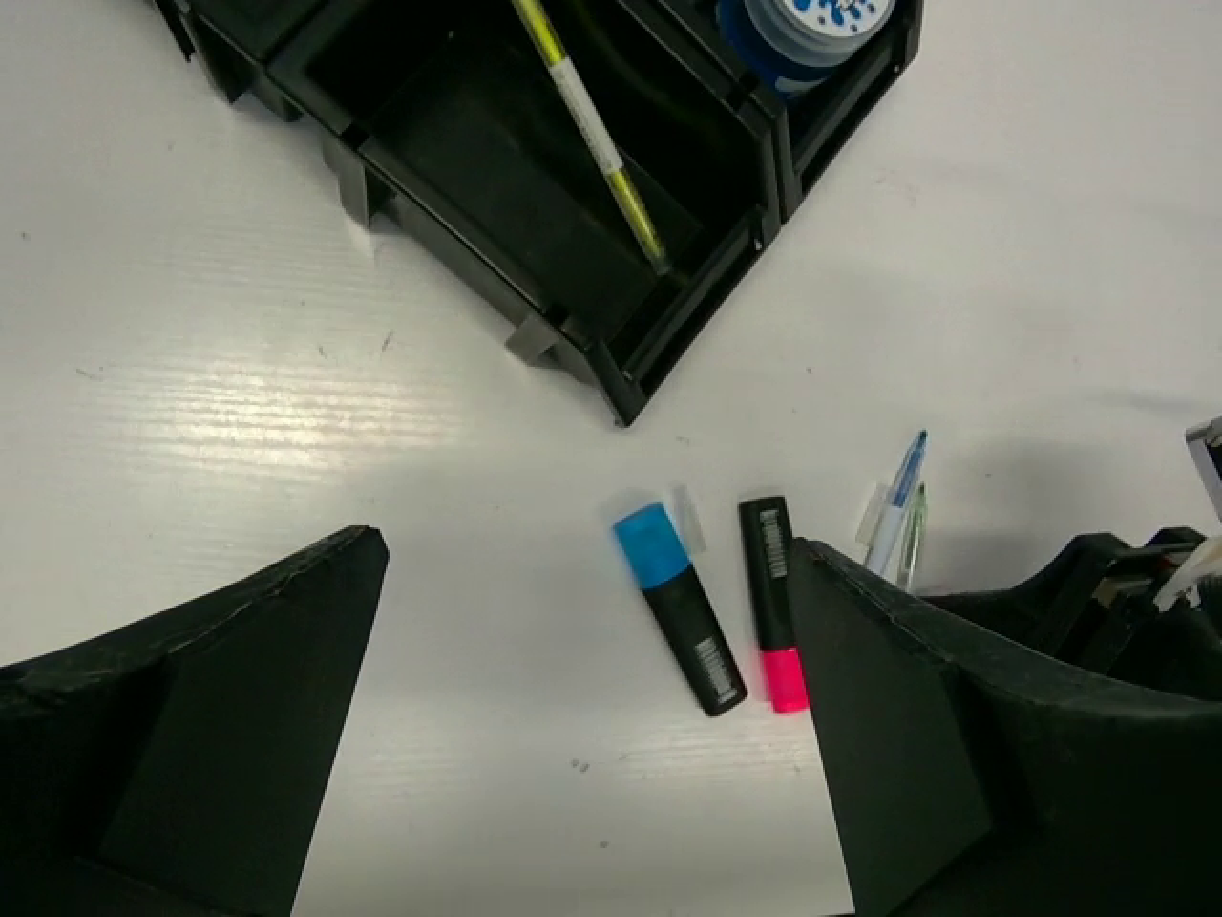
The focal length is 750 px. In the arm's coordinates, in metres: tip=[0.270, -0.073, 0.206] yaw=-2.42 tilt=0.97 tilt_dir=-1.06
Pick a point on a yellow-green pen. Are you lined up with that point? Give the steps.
Yellow-green pen: at (541, 27)
Going straight down, the gripper lands at: (473, 523)
Error right in the picture ≈ 0.016 m
Error up in the picture ≈ 0.198 m
Picture right, in the arm's axes = (cos(yaw), sin(yaw)) = (cos(-2.42), sin(-2.42)) = (-0.751, -0.661)
Picture up, in the arm's axes = (-sin(yaw), cos(yaw)) = (0.661, -0.751)
Move = error right × picture right + error up × picture up = 0.016 × (-0.751, -0.661) + 0.198 × (0.661, -0.751) = (0.119, -0.159) m
Goal = tip + move = (0.270, -0.073) + (0.119, -0.159) = (0.389, -0.232) m
Length of the move = √(0.119² + (-0.159)²) = 0.199 m
Lined up (within 0.02 m)? 0.199 ≥ 0.02, so no
